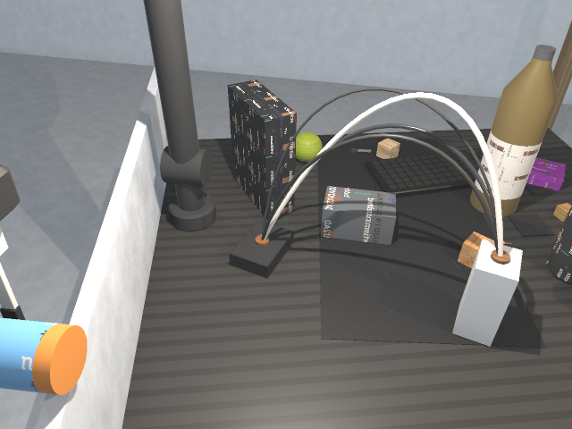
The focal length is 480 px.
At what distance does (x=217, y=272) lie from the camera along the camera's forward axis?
0.80 metres

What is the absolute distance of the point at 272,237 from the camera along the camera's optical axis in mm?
824

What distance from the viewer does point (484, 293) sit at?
2.073 feet

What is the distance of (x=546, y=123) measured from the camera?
811 mm

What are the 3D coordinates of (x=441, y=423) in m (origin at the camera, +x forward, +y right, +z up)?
(0.591, 0.193, -0.259)

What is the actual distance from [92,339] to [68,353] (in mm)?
88

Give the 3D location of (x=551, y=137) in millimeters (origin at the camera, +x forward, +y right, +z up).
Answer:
(1185, 662, 192)

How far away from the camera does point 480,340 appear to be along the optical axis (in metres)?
0.68

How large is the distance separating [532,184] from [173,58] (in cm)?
77.6

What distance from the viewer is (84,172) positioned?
7.783 feet

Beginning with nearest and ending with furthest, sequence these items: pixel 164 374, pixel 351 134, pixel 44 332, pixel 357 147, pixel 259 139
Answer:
pixel 44 332 < pixel 164 374 < pixel 351 134 < pixel 259 139 < pixel 357 147

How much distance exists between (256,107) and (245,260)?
0.26m

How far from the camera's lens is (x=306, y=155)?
1.04 m

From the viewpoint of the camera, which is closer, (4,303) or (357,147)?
(4,303)

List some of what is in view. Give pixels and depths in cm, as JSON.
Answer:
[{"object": "box", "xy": [261, 143], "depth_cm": 82.3}, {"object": "keyboard", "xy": [422, 173], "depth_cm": 101.1}, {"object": "cube", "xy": [388, 148], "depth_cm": 106.4}]

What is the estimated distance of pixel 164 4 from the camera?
2.125 feet

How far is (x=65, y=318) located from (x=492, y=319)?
1451 millimetres

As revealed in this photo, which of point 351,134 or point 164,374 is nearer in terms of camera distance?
point 164,374
